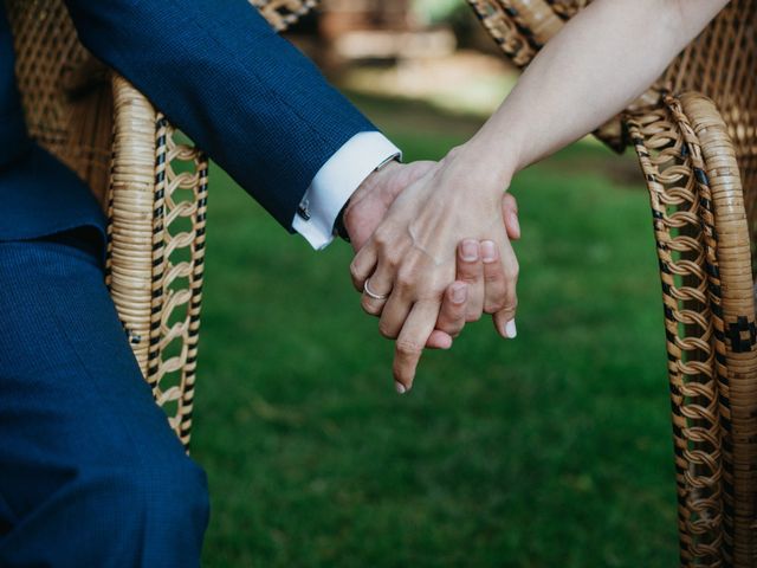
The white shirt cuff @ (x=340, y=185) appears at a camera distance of 1015 mm.
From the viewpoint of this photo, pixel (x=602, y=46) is 1009 mm away.
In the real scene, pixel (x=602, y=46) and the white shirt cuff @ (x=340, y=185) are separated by 203 mm, point to point.
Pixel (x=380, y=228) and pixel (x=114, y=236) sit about 180 mm from each other.
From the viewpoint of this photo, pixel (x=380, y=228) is 1006 mm away.
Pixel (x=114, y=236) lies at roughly 997 mm from the camera.
